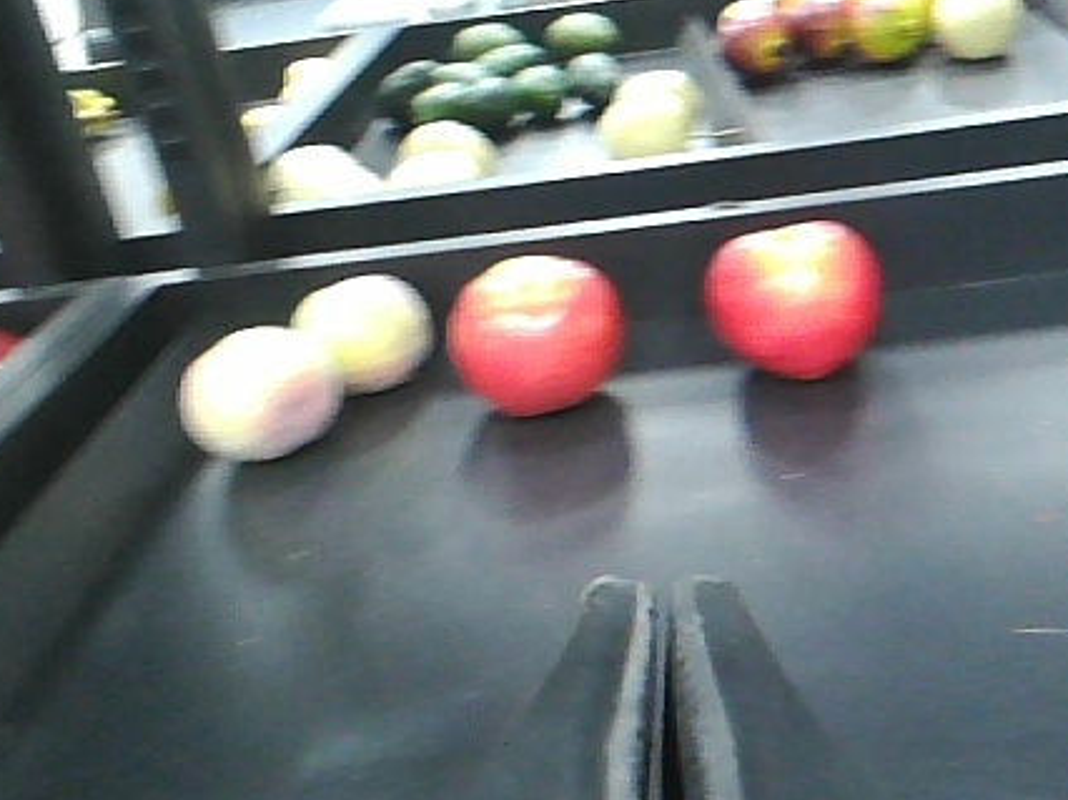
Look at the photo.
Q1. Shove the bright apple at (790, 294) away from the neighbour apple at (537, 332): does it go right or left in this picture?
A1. right

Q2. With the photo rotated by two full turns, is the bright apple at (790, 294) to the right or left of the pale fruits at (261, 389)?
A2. right

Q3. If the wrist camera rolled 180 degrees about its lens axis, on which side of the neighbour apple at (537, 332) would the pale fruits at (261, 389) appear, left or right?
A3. right

